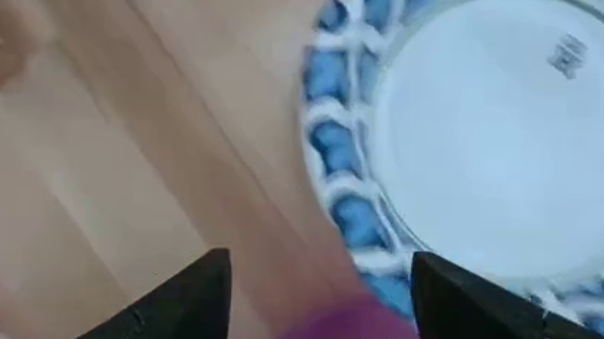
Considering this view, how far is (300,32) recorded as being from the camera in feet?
0.682

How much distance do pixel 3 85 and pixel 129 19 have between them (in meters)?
0.065

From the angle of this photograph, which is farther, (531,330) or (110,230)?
(110,230)

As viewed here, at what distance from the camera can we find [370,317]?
210 mm

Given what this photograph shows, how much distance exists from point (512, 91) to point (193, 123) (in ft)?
0.441

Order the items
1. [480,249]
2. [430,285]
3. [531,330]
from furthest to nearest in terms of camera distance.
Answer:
[480,249], [430,285], [531,330]

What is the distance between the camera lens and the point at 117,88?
0.205 metres

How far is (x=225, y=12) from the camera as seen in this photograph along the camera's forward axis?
0.207m

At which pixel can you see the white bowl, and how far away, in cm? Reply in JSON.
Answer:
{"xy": [515, 143], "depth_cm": 20.1}

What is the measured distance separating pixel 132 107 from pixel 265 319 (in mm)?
110

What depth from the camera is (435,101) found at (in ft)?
0.658

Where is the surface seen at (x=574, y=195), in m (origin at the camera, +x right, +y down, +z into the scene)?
(0.111, 0.011, 0.198)

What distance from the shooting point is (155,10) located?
0.207 m

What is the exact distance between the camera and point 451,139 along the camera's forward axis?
0.657ft

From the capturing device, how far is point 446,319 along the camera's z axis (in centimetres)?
8.7

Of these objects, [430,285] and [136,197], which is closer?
[430,285]

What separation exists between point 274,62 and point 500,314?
0.512 feet

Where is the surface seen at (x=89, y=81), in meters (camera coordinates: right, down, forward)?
(-0.093, -0.039, 0.205)
